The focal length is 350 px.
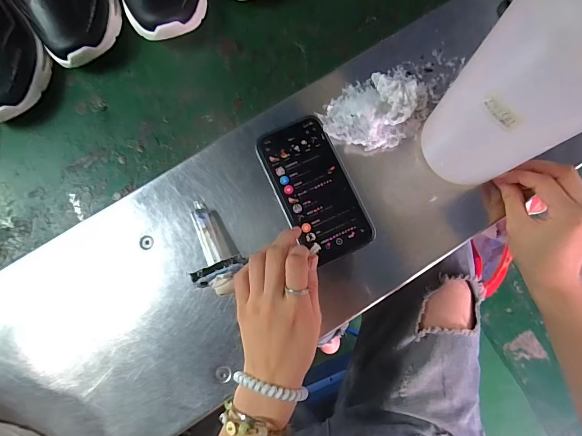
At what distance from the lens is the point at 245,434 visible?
286 millimetres

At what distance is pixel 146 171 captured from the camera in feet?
1.37

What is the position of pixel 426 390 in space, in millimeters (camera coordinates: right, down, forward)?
(162, 207, 406)

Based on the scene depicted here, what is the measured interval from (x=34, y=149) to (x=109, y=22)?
0.17 meters

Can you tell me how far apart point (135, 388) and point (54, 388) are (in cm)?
7.9

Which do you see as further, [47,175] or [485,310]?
[485,310]

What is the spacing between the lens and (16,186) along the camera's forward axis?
0.42 m

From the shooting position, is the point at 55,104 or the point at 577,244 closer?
the point at 577,244

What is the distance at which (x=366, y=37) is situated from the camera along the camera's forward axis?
419 mm

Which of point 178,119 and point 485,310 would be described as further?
point 485,310

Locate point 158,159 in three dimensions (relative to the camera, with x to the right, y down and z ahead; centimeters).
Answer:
(-15.3, -6.9, 41.8)

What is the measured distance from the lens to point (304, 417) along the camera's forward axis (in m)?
0.44

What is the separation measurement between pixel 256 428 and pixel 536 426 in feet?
3.65

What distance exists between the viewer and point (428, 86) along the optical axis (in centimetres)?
37.5

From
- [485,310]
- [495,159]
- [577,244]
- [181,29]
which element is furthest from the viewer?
[485,310]

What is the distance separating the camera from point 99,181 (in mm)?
419

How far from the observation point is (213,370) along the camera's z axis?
35.2cm

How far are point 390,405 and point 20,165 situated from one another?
51.8 centimetres

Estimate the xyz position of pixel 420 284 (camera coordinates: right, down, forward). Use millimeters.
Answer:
(166, 85, 434)

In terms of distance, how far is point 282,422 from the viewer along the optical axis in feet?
0.97

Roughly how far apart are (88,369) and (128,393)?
0.05m

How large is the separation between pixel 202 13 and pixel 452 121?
12.70 inches

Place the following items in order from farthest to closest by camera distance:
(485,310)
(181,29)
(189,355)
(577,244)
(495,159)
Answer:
(485,310) → (181,29) → (189,355) → (577,244) → (495,159)
